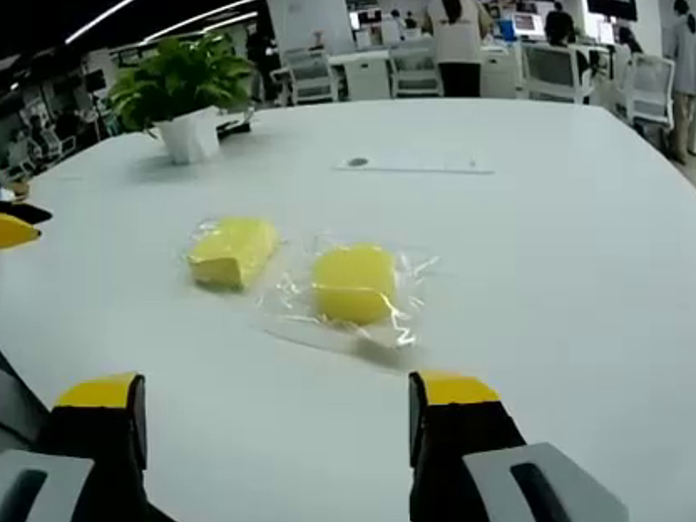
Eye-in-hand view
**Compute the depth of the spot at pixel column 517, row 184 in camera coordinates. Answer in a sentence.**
Looking through the camera, the spot at pixel column 517, row 184 is about 493mm away.

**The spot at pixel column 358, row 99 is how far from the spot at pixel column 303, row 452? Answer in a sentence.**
Measured point to point, the spot at pixel column 303, row 452 and the spot at pixel column 358, row 99 are 3347mm apart.

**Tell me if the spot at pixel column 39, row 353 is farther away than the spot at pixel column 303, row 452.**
Yep.

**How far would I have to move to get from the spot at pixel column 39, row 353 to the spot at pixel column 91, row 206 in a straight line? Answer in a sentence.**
The segment joining the spot at pixel column 39, row 353 and the spot at pixel column 91, row 206 has a length of 529mm.

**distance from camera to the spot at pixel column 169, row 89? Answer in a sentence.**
The spot at pixel column 169, row 89 lies at roughly 644mm from the camera.

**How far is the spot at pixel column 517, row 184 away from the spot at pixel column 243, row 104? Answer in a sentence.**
distance from the spot at pixel column 517, row 184 to the spot at pixel column 243, row 104 is roughly 713mm

